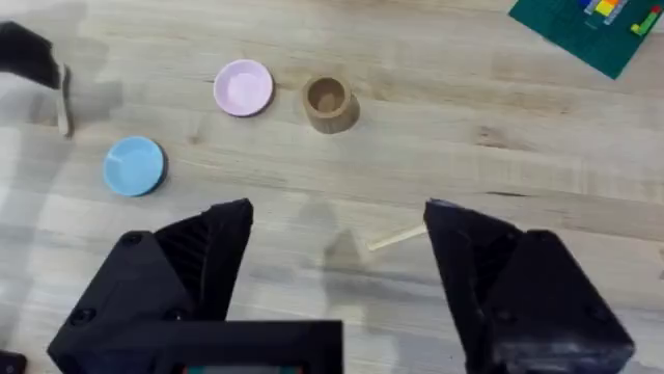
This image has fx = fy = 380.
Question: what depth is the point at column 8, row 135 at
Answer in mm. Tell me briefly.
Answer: Looks like 519 millimetres.

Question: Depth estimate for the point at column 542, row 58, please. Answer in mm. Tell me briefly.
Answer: It's roughly 496 millimetres from the lens.

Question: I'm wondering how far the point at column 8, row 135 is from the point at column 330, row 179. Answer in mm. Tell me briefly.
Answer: They're about 447 millimetres apart.

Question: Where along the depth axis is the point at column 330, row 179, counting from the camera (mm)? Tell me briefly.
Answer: I'd say 483 millimetres.

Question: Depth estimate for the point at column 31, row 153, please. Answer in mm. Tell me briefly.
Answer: I'd estimate 513 millimetres.

